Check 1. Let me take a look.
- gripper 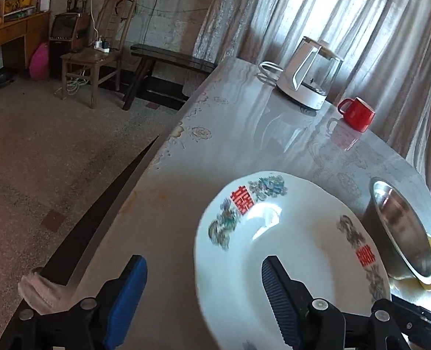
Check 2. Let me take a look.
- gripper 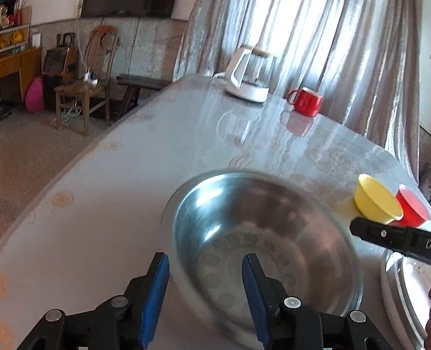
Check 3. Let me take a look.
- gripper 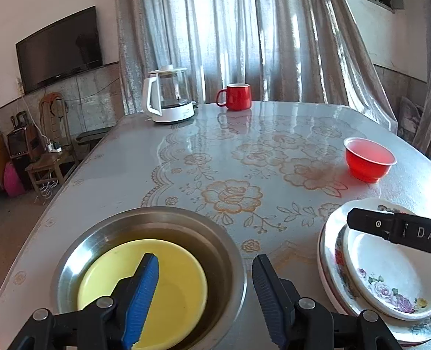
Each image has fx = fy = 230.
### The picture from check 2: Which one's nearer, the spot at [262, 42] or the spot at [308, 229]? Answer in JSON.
{"answer": "spot at [308, 229]"}

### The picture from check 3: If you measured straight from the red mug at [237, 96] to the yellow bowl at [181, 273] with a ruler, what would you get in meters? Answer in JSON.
{"answer_m": 0.65}

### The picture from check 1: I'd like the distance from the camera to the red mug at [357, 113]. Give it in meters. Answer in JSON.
{"answer_m": 0.56}

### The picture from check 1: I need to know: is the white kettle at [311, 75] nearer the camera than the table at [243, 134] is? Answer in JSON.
{"answer": false}

